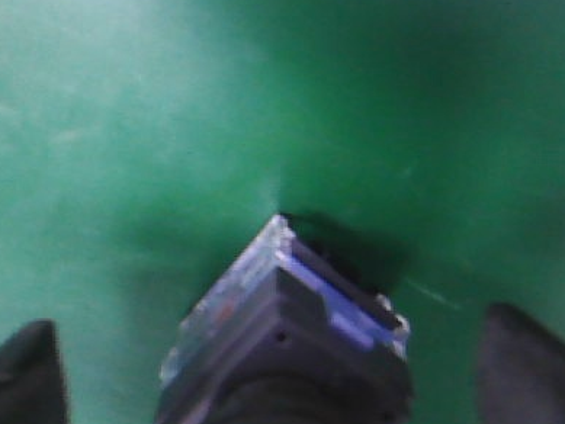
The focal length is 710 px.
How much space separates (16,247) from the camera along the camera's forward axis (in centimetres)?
14.2

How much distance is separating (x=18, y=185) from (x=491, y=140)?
3.56 inches

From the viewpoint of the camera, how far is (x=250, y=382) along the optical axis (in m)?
0.11

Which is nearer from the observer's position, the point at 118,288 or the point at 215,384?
the point at 215,384

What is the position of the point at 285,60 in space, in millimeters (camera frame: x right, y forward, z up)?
(1, 128, 28)

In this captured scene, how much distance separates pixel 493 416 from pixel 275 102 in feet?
0.21

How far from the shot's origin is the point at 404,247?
0.14 metres

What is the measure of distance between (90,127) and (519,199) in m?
0.08

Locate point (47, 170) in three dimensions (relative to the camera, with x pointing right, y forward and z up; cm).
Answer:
(-4.5, 13.6, 0.8)

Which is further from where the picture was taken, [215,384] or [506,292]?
[506,292]

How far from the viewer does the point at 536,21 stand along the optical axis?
0.413 feet

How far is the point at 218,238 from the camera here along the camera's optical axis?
0.464ft

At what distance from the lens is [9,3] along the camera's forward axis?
0.12 meters

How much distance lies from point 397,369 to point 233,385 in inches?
1.04

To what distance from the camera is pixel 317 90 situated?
131 mm

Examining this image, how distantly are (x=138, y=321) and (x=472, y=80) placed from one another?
3.19 inches

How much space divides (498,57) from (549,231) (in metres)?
0.04

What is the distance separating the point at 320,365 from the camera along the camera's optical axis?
0.11 metres

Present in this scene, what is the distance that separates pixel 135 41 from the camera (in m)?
0.13

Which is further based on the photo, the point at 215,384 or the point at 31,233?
the point at 31,233

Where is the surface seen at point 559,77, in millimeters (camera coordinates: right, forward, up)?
(50, 130, 24)
